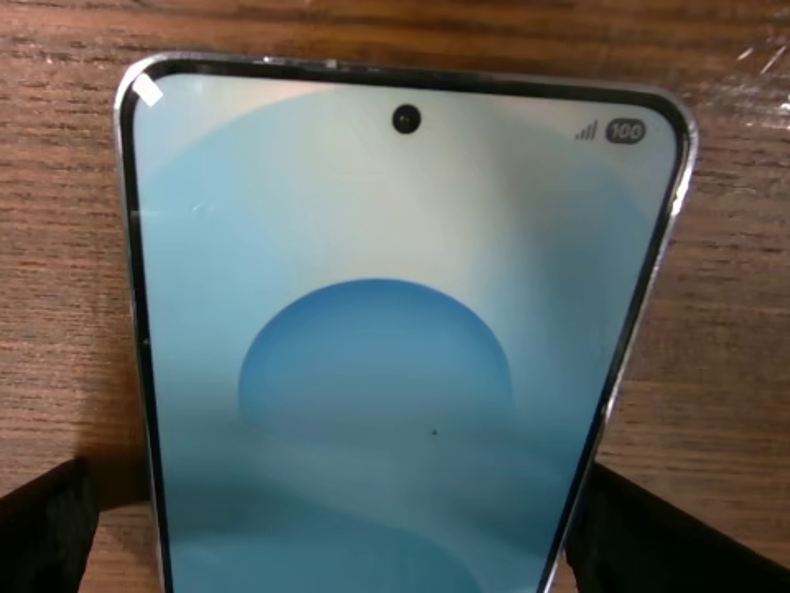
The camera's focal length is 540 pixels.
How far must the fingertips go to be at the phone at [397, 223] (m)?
0.051 m
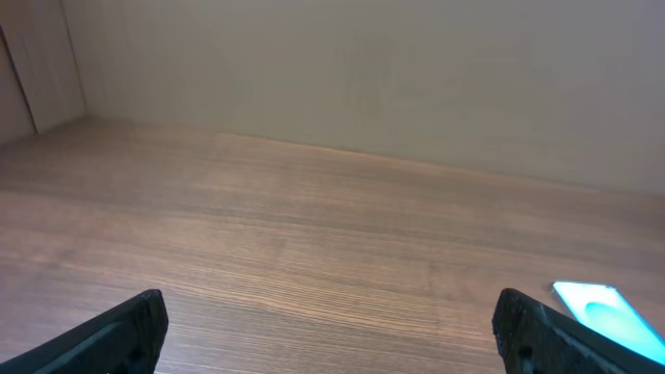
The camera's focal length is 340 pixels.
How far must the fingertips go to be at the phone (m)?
0.375 m
